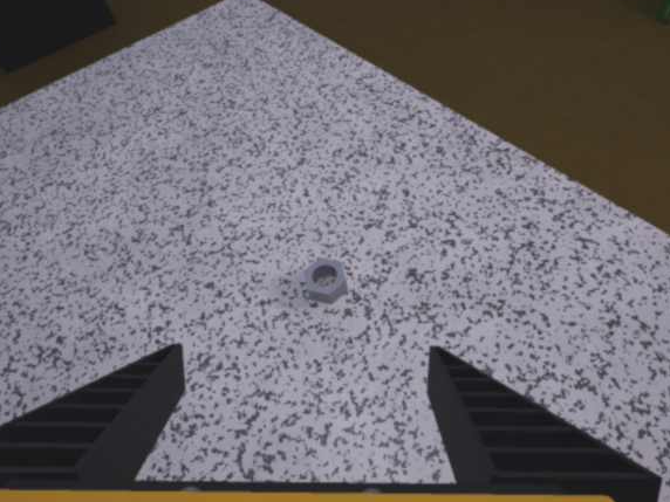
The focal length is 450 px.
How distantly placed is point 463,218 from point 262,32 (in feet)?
1.384

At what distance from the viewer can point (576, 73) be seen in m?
1.724

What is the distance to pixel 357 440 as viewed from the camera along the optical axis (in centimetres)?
30.8

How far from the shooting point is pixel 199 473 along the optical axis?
1.016 feet

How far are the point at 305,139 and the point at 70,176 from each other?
0.875 feet

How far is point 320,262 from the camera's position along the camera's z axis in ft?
1.229

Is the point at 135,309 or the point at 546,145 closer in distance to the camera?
the point at 135,309

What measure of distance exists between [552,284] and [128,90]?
555 mm

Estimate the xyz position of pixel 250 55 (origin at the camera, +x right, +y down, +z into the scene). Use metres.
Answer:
(-0.114, -0.263, 0.602)

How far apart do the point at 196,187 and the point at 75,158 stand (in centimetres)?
17.1

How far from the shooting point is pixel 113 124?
552mm

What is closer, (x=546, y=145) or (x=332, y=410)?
(x=332, y=410)

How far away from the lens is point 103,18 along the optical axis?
94.17 inches

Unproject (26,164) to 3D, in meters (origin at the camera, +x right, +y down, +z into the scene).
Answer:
(-0.361, -0.102, 0.529)

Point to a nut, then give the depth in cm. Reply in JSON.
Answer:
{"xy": [321, 272], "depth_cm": 38.1}

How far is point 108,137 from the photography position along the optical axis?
538 mm

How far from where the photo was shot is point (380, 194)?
431mm

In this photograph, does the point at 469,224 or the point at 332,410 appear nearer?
the point at 332,410
